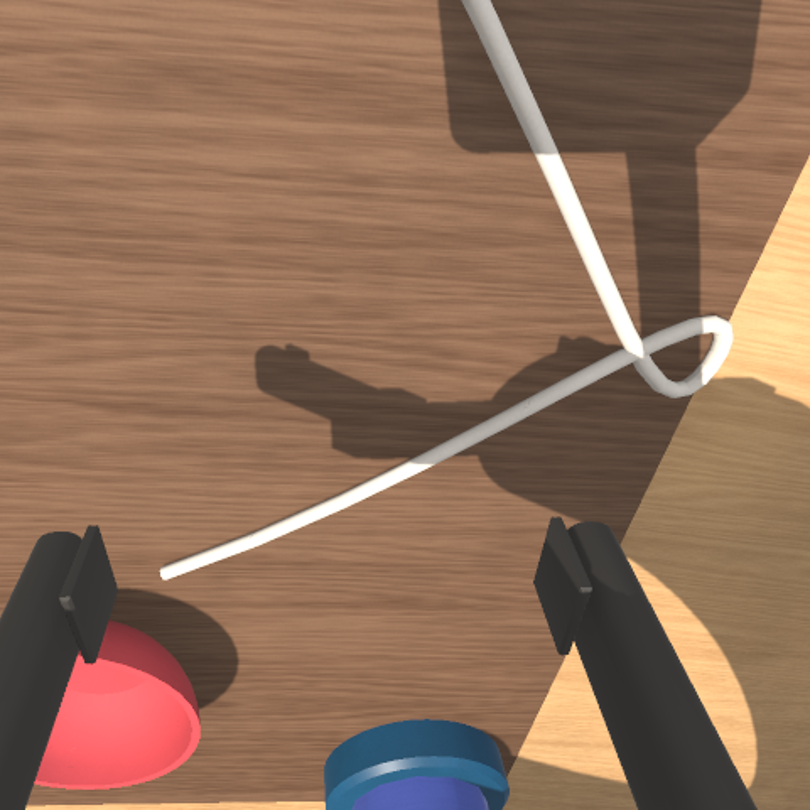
Input: Q: lateral offset of the bowl at <112, 716> from the end effector's fingertips. In m, please. Format: JSON Use signs: + is right.
Output: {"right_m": -0.089}
Input: How long is a straight line from the fingertips to point <213, 770>, in m? Format: JSON
Output: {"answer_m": 0.266}
Input: Does the ray from the fingers go within 0.05 m of point <446, 307>? Format: JSON
Output: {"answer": true}
Input: In the approach direction, what's the distance between the fingertips and the bowl at <112, 716>, in m? Format: JSON
Output: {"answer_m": 0.070}
Input: How far in front of the end effector tip, along its axis, is point <584, 169>, in m? Format: JSON
Output: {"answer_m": 0.087}
Input: Is it a move to the right to line the TCP up with point <584, 169>? Format: JSON
Output: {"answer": true}
